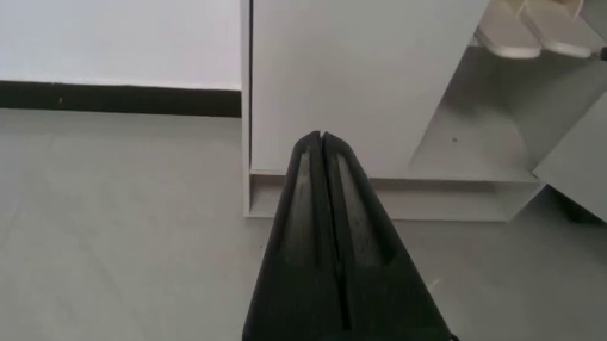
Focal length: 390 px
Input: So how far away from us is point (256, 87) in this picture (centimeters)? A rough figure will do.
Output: 35
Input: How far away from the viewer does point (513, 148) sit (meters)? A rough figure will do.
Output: 0.52
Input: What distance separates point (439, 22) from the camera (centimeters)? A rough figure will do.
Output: 32
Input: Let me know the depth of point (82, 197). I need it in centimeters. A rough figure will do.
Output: 52
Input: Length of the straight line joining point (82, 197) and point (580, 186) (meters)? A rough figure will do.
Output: 0.63
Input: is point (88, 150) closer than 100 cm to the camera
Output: yes
